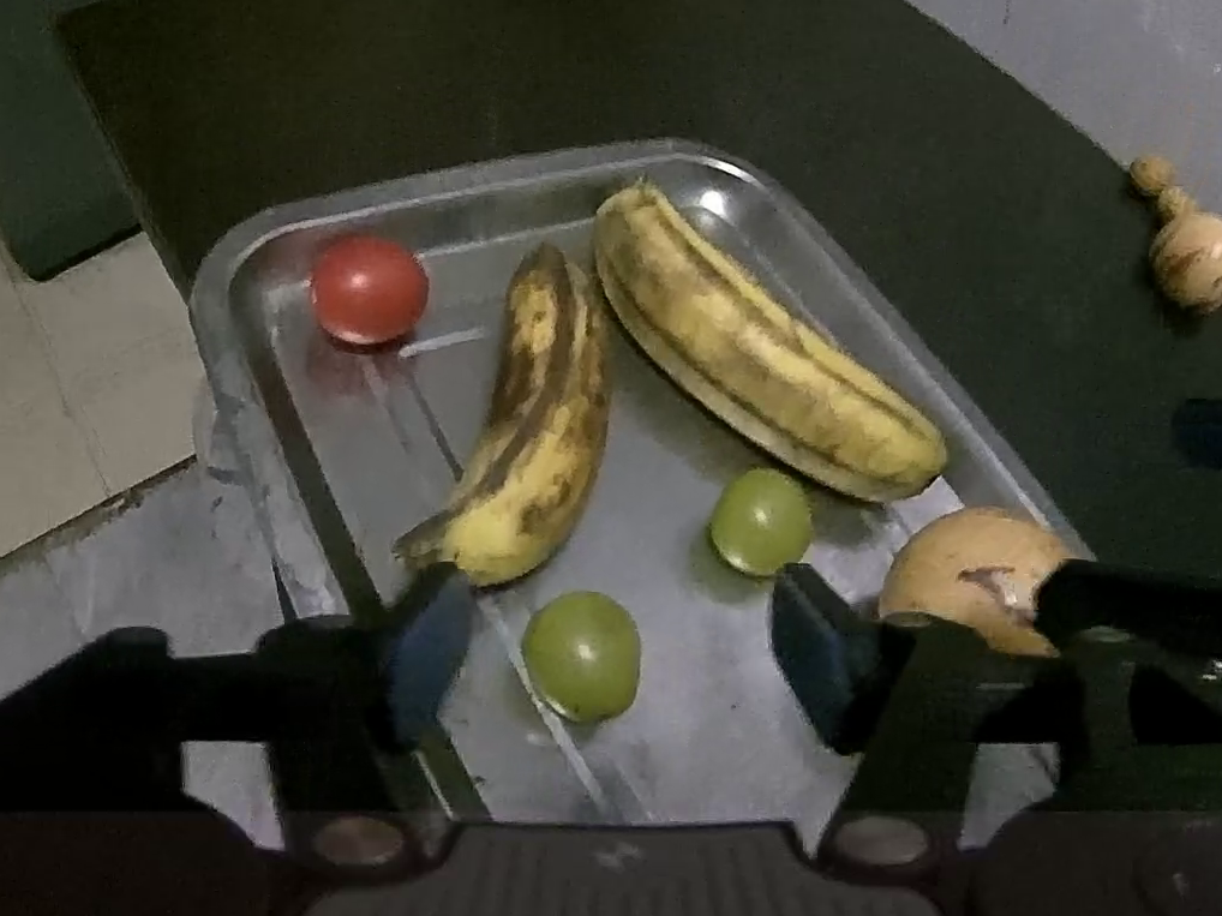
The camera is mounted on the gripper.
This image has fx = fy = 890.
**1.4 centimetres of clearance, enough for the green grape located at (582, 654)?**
no

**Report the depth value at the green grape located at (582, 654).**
Looks like 17.6 centimetres.

